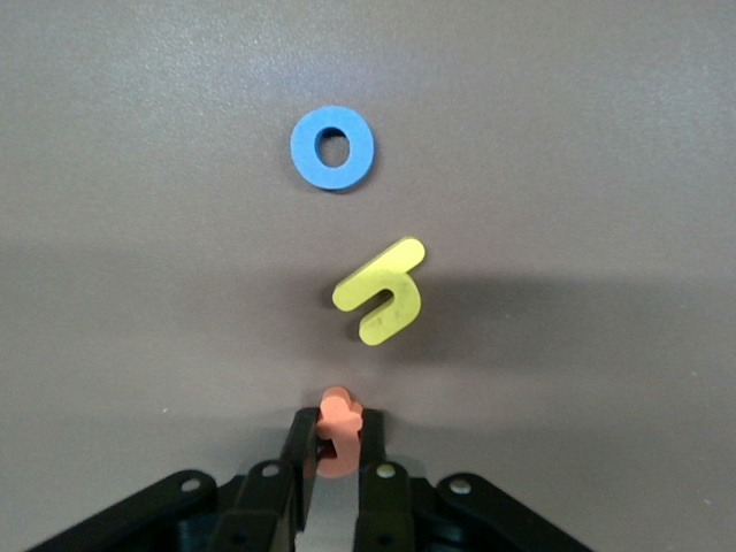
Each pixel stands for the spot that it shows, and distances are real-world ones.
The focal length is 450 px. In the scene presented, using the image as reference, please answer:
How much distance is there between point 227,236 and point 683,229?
0.151 m

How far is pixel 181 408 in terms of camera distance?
15.8 centimetres

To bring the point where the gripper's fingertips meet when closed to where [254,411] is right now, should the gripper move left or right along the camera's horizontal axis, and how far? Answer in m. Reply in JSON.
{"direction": "left", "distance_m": 0.031}

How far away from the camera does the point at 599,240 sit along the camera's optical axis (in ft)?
0.479

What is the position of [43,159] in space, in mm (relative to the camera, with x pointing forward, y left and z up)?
(143, 106, 39)

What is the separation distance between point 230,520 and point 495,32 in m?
0.149

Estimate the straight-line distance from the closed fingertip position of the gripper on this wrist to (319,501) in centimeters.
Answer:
2.5

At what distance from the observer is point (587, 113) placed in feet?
0.455

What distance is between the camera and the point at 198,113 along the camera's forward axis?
0.459ft

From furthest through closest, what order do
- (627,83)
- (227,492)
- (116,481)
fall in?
1. (116,481)
2. (627,83)
3. (227,492)

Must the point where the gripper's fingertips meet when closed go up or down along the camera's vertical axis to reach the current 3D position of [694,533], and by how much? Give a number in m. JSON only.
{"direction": "down", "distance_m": 0.036}

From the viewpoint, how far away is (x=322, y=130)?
5.29 inches

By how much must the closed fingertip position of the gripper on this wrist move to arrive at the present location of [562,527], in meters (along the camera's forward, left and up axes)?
(0.002, -0.083, -0.034)

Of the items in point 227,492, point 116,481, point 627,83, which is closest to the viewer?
point 227,492

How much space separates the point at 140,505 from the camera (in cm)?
10.3

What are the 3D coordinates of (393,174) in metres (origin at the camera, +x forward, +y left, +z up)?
(0.143, -0.007, 0.033)

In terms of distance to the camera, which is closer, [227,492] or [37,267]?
[227,492]

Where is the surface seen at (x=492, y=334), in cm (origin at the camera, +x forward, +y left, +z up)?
(15.2, -4.2, -1.9)

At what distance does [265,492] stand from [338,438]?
0.045 meters

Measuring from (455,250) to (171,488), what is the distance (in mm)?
105

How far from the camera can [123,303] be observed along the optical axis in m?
0.152

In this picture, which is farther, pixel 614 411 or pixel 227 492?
pixel 614 411

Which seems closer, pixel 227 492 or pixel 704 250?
pixel 227 492

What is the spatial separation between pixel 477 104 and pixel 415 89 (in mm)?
20

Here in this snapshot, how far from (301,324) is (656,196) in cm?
12.4

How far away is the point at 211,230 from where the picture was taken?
5.78 inches

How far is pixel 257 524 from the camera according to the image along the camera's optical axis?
0.299ft
